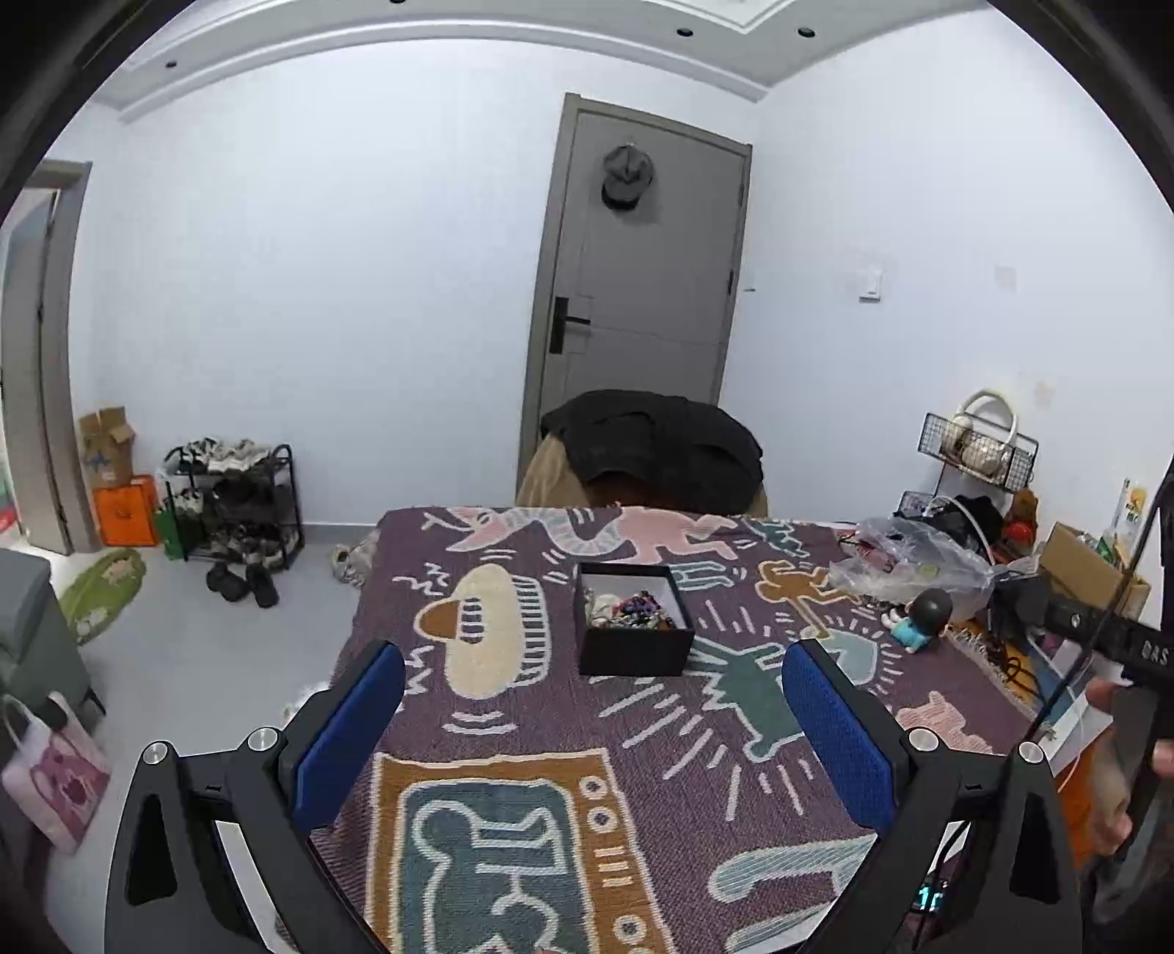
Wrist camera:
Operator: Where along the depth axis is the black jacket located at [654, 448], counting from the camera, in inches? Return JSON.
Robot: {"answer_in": 36.6}
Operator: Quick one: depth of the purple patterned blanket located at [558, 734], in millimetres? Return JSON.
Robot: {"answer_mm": 341}
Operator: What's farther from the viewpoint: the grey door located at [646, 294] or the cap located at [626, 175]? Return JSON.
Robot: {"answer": "grey door"}
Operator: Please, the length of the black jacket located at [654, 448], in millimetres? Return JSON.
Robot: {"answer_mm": 496}
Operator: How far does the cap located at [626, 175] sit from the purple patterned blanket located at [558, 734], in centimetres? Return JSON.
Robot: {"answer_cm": 183.0}
